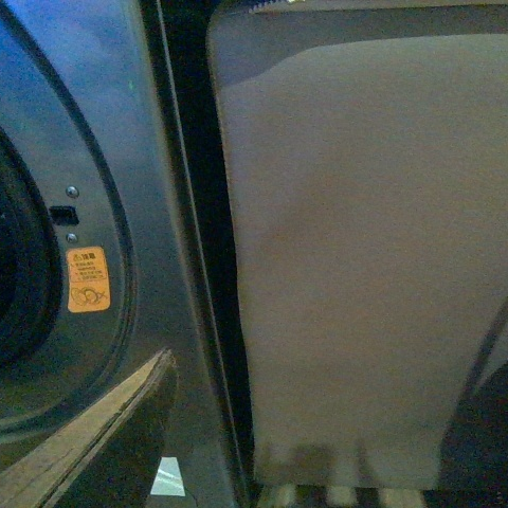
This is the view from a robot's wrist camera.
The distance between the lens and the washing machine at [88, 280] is 33.1 centimeters.
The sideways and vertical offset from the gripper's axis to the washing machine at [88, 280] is 18.1 centimeters to the left and 11.1 centimeters down.
